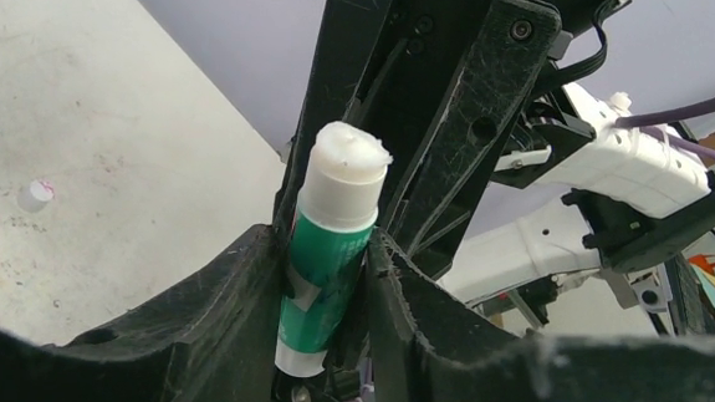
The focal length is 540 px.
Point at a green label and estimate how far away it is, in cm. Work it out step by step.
Pixel: (323, 250)
Endpoints: (288, 278), (350, 292)
Size in pixels = √((350 − 288)² + (292 − 278)²) = 64 px
Real size ≈ 1.6 cm
Depth = focal length × real size / size in pixels = 540 × 1.6 / 64 = 13.5 cm
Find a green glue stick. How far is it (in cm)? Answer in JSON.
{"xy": [350, 158], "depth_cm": 11.5}
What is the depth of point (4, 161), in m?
0.440
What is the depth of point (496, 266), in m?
0.522
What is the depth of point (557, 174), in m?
0.358
